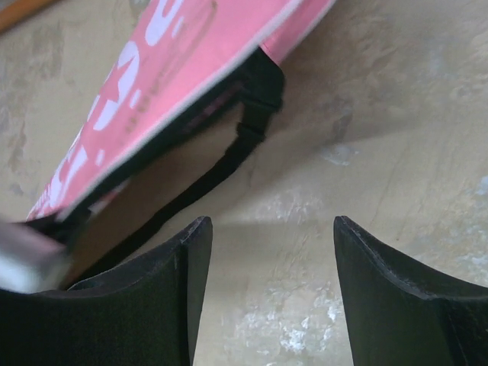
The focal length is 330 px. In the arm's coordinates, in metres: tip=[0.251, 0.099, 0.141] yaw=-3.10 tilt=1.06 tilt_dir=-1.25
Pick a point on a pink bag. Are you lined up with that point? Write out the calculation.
Pink bag: at (206, 49)
Where the gripper would land if lowered straight down: (347, 221)
Error right in the image ~ -0.046 m
Error up in the image ~ 0.097 m
Image right, in the arm's axes = (cos(yaw), sin(yaw)) = (cos(-3.10), sin(-3.10)) = (-0.999, -0.042)
Image up, in the arm's axes = (-sin(yaw), cos(yaw)) = (0.042, -0.999)
Move = error right * image right + error up * image up = -0.046 * (-0.999, -0.042) + 0.097 * (0.042, -0.999) = (0.050, -0.095) m
Target = tip + move = (0.251, 0.099) + (0.050, -0.095) = (0.301, 0.004) m
Distance to move = sqrt(0.050**2 + (-0.095)**2) = 0.107 m
Lined up (within 0.02 m)? 0.107 >= 0.02, so no
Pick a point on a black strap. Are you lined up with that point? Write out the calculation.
Black strap: at (259, 98)
Where the gripper would land if lowered straight down: (347, 221)
Error right in the image ~ -0.020 m
Error up in the image ~ 0.069 m
Image right, in the arm's axes = (cos(yaw), sin(yaw)) = (cos(-3.10), sin(-3.10)) = (-0.999, -0.042)
Image up, in the arm's axes = (-sin(yaw), cos(yaw)) = (0.042, -0.999)
Move = error right * image right + error up * image up = -0.020 * (-0.999, -0.042) + 0.069 * (0.042, -0.999) = (0.023, -0.068) m
Target = tip + move = (0.251, 0.099) + (0.023, -0.068) = (0.274, 0.031) m
Distance to move = sqrt(0.023**2 + (-0.068)**2) = 0.072 m
Lined up (within 0.02 m)? 0.072 >= 0.02, so no
